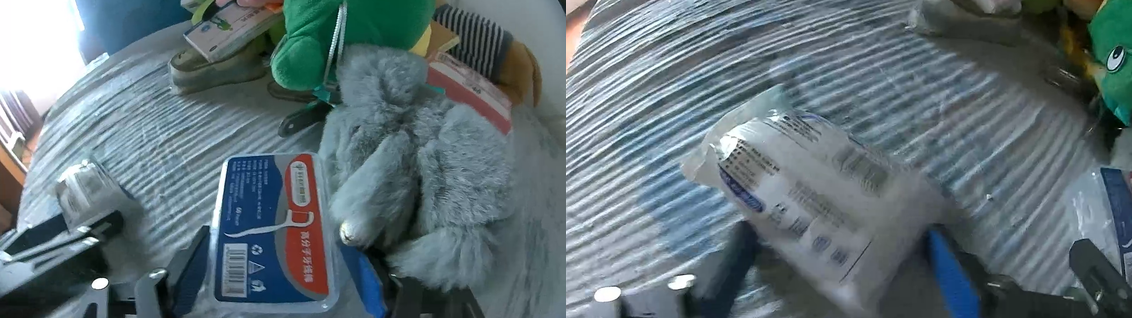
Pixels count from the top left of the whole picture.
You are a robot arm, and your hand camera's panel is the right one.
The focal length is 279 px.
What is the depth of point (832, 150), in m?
0.112
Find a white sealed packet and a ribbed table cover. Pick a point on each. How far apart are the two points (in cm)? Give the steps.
White sealed packet: at (811, 190), depth ≈ 10.3 cm
Ribbed table cover: at (747, 27), depth ≈ 20.6 cm
Offset across the image ≈ 13.6 cm
Depth offset = 20.6 − 10.3 = 10.3 cm
Straight-line distance = √(offset across the image² + depth offset²) = √(13.6² + 10.3²) = 17.1 cm
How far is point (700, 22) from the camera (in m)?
0.218
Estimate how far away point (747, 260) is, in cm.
9.8
